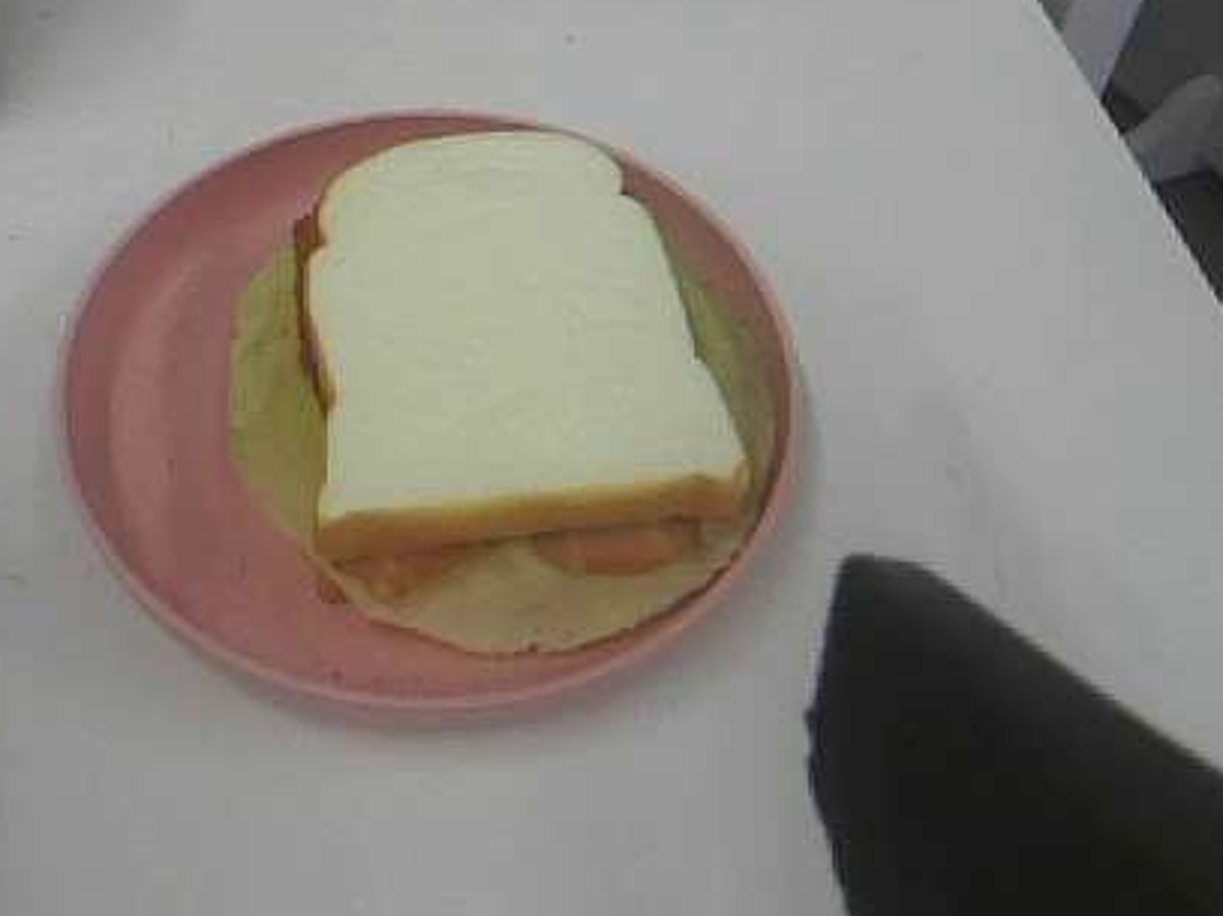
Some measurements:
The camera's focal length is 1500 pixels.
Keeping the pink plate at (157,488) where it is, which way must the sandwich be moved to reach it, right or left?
left

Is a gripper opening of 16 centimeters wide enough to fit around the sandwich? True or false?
true

